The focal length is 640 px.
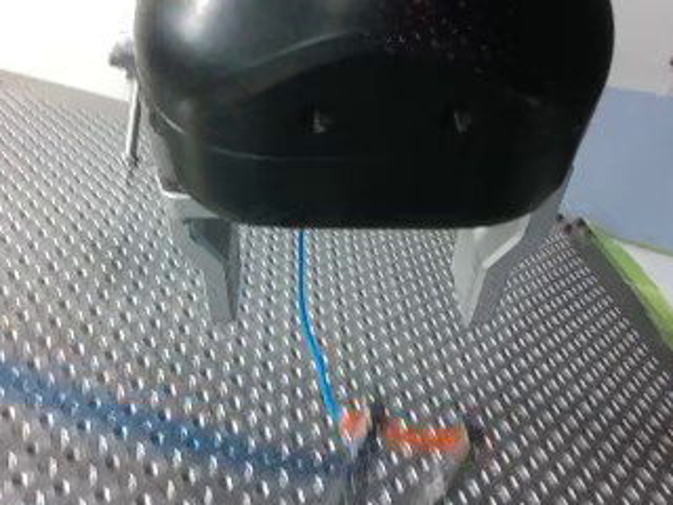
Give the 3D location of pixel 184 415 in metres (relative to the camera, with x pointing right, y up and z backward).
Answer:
(-0.090, -0.096, -0.371)

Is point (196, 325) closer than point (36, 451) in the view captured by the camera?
No

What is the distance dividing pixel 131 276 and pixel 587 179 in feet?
2.211

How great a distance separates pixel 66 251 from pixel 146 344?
0.113 m

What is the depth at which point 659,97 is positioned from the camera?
2.820 ft

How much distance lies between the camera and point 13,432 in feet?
1.068

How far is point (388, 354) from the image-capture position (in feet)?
1.600

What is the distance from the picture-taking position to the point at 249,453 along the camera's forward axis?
36.2 cm

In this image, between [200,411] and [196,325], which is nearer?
[200,411]

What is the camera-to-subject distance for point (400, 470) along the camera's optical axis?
1.275ft

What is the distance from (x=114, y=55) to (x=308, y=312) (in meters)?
0.281

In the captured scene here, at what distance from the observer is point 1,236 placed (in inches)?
18.25

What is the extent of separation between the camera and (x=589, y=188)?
0.911 meters

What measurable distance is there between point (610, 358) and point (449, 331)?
0.520 feet

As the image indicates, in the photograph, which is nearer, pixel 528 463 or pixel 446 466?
pixel 446 466

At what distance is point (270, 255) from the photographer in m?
0.559

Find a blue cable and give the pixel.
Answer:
(312, 337)

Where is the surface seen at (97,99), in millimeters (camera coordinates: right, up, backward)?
(-281, 180, -745)
